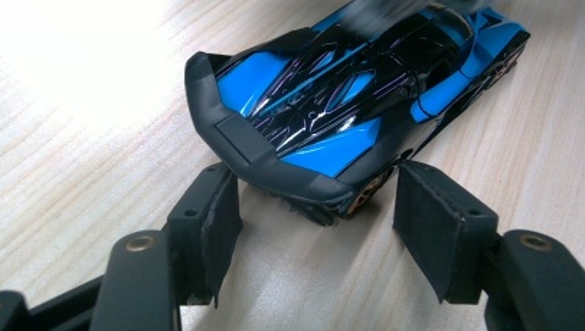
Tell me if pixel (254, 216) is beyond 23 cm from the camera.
No
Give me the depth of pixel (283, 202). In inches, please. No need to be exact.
It's 4 in away.
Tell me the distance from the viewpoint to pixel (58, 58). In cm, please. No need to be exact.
It's about 15 cm away.
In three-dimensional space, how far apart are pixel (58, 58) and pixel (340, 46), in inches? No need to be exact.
I get 5 in.
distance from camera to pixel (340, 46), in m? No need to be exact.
About 0.11 m.
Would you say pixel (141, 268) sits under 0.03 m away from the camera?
No
